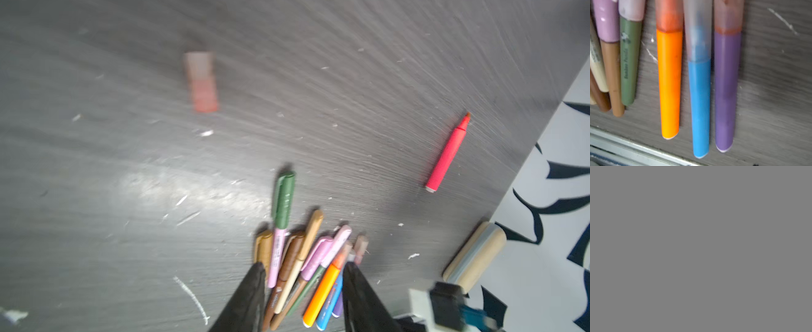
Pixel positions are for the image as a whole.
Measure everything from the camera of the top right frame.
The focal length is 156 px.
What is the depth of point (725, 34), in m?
0.082
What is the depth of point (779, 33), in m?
0.087
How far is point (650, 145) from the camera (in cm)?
18.5
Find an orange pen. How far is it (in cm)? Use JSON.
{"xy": [669, 81], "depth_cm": 10.8}
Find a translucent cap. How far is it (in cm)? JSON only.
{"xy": [697, 15], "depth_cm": 8.2}
